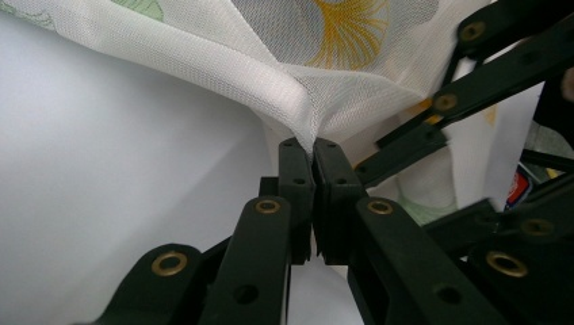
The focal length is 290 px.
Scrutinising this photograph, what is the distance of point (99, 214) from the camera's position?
11.1 centimetres

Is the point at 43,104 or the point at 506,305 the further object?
the point at 43,104

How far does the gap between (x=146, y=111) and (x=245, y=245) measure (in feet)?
0.312

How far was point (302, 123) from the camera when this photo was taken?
0.101 meters

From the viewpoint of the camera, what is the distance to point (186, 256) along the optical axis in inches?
2.40

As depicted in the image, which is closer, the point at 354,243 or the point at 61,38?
the point at 354,243

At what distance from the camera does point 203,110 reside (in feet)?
0.449

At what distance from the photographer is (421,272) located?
0.169 feet

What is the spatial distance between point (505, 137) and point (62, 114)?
0.261 meters

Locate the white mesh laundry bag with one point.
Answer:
(271, 87)

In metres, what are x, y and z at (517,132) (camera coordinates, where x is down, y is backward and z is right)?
(-0.023, -0.213, 0.169)

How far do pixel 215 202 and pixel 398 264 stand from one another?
0.291ft

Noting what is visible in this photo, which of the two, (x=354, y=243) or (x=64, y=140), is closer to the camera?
(x=354, y=243)

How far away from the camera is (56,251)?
4.05 inches

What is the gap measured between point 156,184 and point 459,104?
119 millimetres

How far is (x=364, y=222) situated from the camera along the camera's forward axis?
0.216ft

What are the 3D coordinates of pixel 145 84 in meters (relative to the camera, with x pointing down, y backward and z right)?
(-0.035, -0.131, -0.064)

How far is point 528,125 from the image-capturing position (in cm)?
22.1
